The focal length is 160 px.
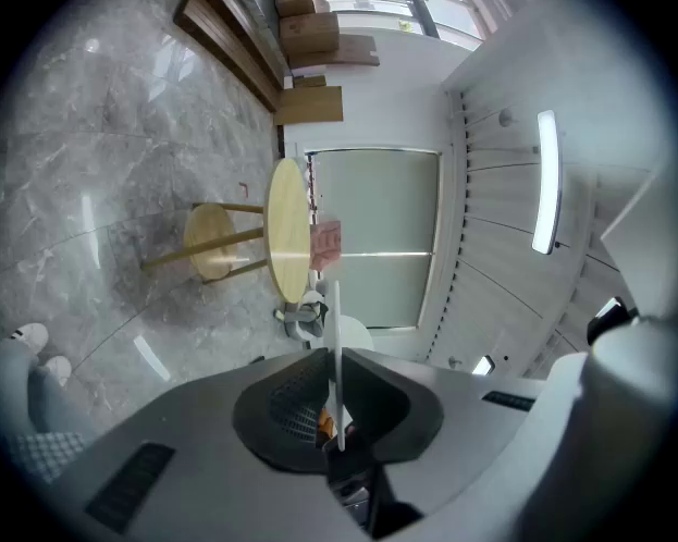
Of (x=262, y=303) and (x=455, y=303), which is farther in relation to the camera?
(x=455, y=303)

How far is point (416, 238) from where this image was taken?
104.11 inches

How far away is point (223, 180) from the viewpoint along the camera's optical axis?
997 mm

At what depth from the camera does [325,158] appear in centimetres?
218.0

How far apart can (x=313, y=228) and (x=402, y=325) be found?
2.680 m

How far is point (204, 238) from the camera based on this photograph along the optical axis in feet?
1.973

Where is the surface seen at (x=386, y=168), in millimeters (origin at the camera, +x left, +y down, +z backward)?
(-744, -1581, -2238)

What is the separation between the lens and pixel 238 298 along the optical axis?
1.232 metres

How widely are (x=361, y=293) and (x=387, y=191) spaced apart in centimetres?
181.2

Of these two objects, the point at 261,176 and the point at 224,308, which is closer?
the point at 224,308

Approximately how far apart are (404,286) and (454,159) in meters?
2.312

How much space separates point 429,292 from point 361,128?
2.982 metres

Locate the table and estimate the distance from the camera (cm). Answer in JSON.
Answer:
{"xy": [285, 224], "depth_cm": 51.2}

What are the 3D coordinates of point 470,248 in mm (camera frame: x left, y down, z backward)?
(-2025, -337, -2142)

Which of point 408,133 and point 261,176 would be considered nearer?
point 261,176

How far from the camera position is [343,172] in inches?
89.01

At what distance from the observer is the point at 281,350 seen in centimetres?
207.2

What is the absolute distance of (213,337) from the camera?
90.7 centimetres
